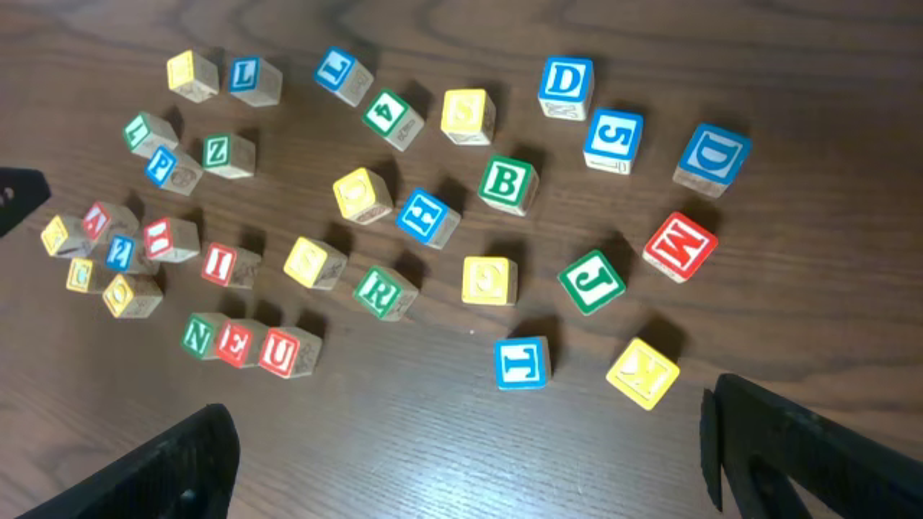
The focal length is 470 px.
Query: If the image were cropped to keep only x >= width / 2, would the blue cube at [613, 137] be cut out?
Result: no
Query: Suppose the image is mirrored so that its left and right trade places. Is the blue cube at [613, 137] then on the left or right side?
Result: left
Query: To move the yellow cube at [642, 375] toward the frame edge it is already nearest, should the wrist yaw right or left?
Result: left
